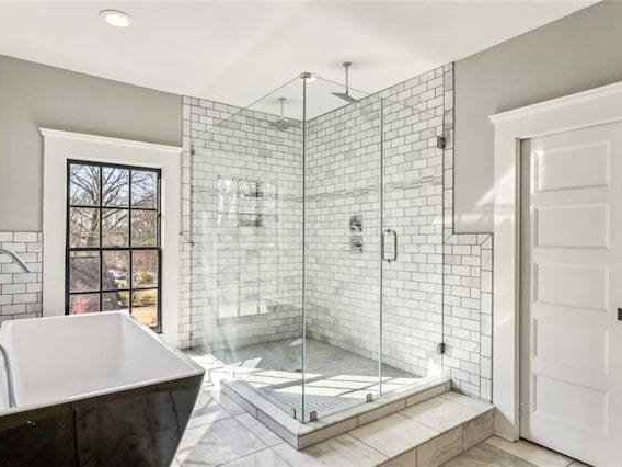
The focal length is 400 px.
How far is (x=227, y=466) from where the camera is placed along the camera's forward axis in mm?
2199

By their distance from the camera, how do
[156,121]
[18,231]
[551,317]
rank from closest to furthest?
[551,317] → [18,231] → [156,121]

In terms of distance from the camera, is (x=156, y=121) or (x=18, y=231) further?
(x=156, y=121)

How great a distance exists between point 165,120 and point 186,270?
1.55 m

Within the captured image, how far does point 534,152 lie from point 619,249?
81 centimetres

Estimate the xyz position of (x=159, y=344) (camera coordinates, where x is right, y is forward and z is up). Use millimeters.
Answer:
(-983, 2561, -719)

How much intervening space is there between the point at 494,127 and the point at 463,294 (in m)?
1.30

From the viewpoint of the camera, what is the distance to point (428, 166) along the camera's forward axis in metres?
3.48

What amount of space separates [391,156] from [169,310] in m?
2.65

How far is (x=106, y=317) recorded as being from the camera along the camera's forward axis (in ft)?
11.2

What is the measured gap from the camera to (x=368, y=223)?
350cm

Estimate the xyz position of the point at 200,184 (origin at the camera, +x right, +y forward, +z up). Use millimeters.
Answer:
(-1133, 4079, 501)

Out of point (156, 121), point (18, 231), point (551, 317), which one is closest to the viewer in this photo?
point (551, 317)

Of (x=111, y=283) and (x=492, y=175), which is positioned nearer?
(x=492, y=175)

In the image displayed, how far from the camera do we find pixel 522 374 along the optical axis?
9.44ft

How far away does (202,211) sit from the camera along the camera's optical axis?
13.4 ft

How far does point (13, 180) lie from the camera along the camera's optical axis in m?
3.27

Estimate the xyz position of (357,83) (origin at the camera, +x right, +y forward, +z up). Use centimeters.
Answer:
(44, 379, 141)

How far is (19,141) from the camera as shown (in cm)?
329

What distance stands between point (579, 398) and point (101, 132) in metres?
4.29

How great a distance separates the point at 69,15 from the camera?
8.77ft

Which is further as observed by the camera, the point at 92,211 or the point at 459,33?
the point at 92,211

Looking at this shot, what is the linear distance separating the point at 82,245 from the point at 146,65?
1.71 meters
